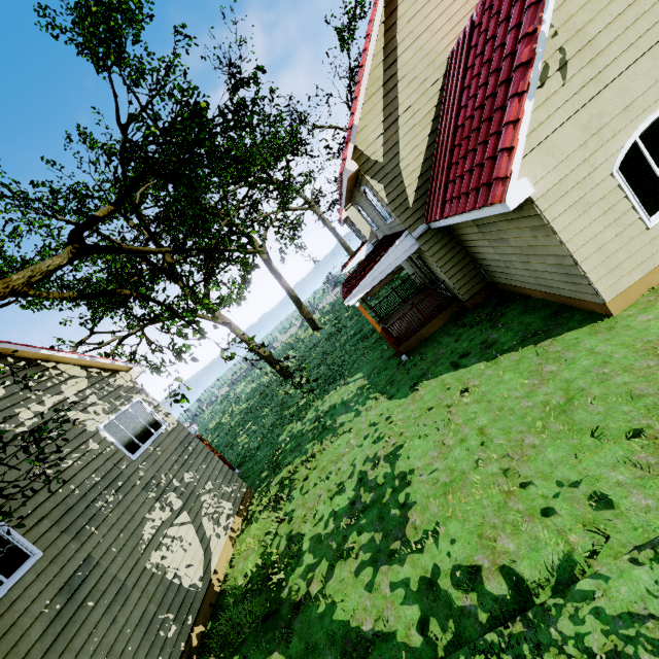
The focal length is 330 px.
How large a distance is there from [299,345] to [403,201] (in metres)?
23.9

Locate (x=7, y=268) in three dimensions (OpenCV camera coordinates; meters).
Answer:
(-24.70, -4.70, 25.30)

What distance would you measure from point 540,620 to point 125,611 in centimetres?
801

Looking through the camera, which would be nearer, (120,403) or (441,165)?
(441,165)

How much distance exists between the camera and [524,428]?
5988 millimetres

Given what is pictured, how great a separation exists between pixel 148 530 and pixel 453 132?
13120 millimetres

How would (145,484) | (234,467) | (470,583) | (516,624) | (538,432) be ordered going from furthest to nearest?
(234,467), (145,484), (538,432), (470,583), (516,624)

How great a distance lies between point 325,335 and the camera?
27672 millimetres

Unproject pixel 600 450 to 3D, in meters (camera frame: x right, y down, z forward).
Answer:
(3.90, 1.74, 4.74)

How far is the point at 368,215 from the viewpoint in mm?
16156

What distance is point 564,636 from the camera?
11.5 ft

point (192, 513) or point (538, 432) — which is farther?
point (192, 513)

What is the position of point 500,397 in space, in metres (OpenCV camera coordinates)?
(3.67, 1.47, 7.05)

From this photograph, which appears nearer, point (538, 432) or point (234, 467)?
point (538, 432)

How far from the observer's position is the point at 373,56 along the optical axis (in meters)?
9.84

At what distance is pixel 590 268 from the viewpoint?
6.29 metres

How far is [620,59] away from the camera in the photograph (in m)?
5.51

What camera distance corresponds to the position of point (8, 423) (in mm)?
7695

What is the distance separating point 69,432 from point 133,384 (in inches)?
115

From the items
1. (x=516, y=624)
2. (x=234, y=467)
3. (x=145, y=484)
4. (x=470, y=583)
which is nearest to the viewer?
(x=516, y=624)

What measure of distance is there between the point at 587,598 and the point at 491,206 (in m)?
5.98

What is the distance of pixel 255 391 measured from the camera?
3122cm

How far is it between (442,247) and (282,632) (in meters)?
10.9
